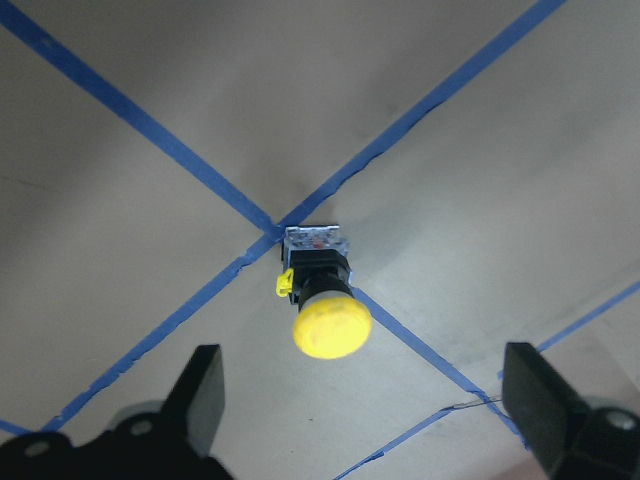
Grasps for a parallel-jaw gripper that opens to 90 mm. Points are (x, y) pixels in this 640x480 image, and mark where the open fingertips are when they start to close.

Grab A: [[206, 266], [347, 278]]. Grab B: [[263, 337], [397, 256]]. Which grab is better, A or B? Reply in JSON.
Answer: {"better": "B", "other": "finger_hits_object"}

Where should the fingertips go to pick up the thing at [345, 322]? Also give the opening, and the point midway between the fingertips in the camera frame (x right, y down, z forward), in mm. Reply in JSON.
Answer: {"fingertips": [[268, 306], [379, 277]], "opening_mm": 60, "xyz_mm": [-2, 28, 244]}

